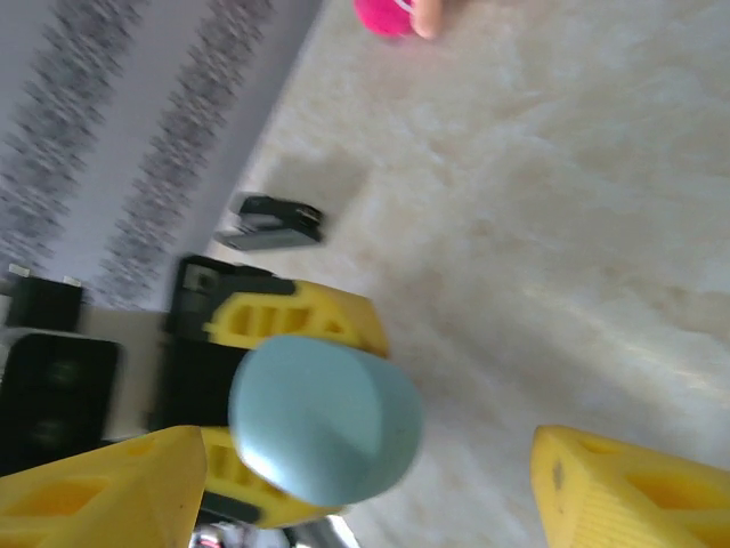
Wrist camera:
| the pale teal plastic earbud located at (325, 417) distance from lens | 11 centimeters |
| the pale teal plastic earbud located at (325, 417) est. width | 5 centimeters |
